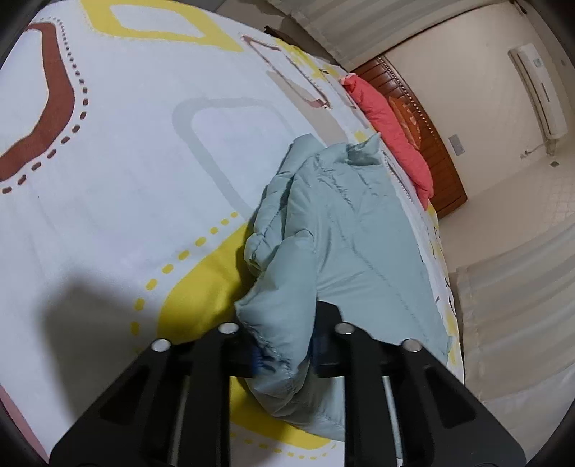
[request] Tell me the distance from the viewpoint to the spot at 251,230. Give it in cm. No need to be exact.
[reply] 14
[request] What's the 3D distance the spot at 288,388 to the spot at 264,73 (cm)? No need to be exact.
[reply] 38
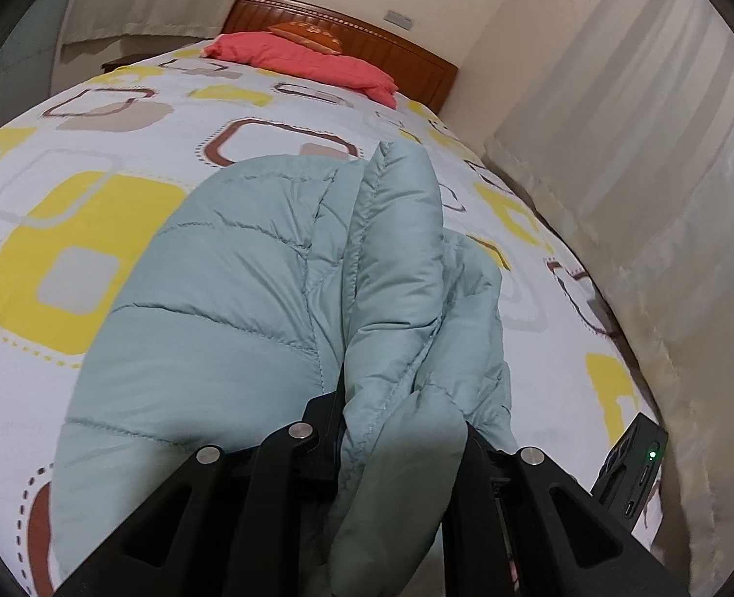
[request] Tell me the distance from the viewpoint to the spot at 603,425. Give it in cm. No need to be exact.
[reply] 31
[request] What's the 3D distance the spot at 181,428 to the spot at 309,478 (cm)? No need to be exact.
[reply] 7
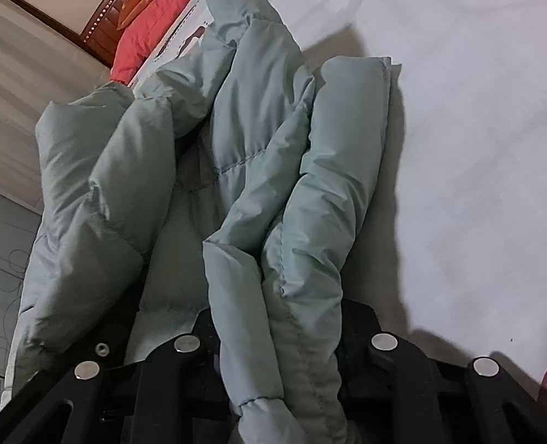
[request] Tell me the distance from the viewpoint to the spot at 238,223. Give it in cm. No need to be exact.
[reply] 10
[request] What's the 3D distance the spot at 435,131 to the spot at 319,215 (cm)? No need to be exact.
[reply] 5
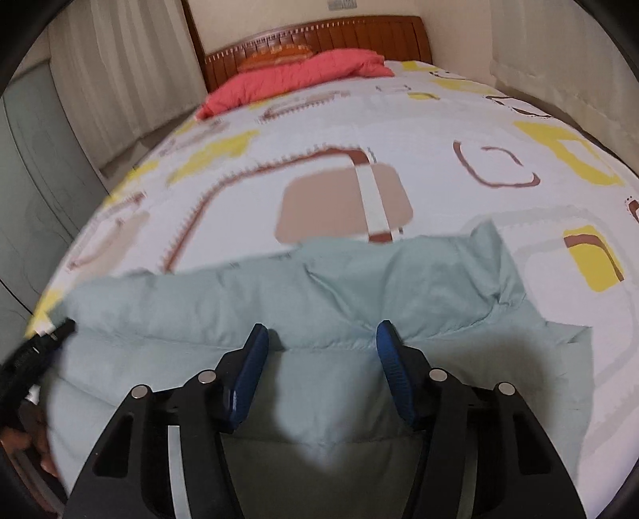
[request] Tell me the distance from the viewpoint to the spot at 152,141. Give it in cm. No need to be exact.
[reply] 137
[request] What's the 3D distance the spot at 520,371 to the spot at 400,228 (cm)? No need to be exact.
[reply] 15
